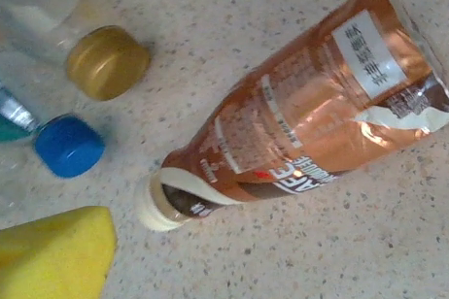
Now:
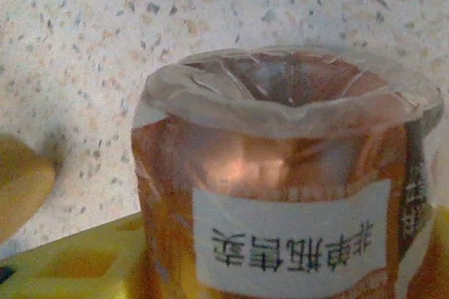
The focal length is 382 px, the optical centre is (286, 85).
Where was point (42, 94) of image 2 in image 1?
[143, 16]
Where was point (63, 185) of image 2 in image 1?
[149, 74]
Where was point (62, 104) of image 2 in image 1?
[155, 21]
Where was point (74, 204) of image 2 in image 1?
[154, 86]
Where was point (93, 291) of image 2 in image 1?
on the gripper
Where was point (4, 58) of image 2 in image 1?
out of view
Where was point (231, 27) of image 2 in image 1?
out of view
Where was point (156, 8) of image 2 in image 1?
out of view
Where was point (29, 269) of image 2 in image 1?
on the gripper
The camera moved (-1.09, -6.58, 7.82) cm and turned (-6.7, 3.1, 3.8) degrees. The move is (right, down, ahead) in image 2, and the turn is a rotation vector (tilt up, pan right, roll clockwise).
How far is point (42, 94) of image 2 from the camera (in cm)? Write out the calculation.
In image 1: (143, 16)
Lens distortion: small
Without the rotation = (143, 16) rotated by (6.7, -3.1, -3.8) degrees = (109, -23)
Disparity in y = -23 − 94 = -117 px
Pixels from centre = -23 − 85 = -108 px
Depth = (focal length × move down − pixels from centre × move ahead) / disparity = (382 × (-6.58) − (-108) × 7.82) / (-117) = (-2513.56 − (-844.56)) / (-117) = -1669 / (-117) = 14.3 cm
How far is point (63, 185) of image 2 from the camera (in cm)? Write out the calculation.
In image 1: (149, 74)
Lens distortion: small
Without the rotation = (149, 74) rotated by (6.7, -3.1, -3.8) degrees = (122, 38)
Disparity in y = 38 − 185 = -147 px
Pixels from centre = 38 − 85 = -47 px
Depth = (focal length × move down − pixels from centre × move ahead) / disparity = (382 × (-6.58) − (-47) × 7.82) / (-147) = (-2513.56 − (-367.54)) / (-147) = -2146.02 / (-147) = 14.6 cm
